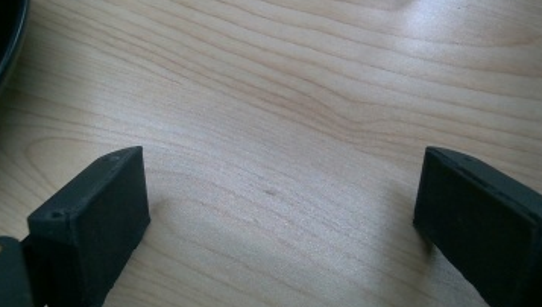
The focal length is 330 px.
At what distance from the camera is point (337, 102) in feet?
0.40

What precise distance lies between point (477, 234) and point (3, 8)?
0.471ft

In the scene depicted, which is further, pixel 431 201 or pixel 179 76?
pixel 179 76

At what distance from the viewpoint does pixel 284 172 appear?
0.11 metres

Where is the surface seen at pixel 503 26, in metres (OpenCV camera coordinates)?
(0.098, -0.054, 0.142)

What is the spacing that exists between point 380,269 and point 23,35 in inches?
5.00

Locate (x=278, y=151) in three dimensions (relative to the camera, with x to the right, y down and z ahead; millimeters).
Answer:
(2, -1, 111)

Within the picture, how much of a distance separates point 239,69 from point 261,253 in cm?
6.9

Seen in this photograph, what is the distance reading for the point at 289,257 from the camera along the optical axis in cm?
9.6

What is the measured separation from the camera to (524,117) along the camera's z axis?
0.398 feet

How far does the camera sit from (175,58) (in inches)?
5.03

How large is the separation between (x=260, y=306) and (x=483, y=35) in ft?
0.45

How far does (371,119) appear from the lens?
118 millimetres

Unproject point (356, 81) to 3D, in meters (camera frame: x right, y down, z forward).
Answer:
(0.032, -0.027, 0.126)

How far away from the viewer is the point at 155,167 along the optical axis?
106 mm

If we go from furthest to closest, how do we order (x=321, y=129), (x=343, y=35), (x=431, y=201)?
(x=343, y=35) > (x=321, y=129) > (x=431, y=201)

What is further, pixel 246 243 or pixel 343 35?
pixel 343 35

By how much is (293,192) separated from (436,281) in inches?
1.83

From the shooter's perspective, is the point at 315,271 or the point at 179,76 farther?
the point at 179,76

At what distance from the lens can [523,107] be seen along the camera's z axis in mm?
123

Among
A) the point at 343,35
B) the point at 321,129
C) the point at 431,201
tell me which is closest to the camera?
the point at 431,201

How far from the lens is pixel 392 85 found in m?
0.12

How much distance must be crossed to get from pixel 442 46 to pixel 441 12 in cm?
2.0
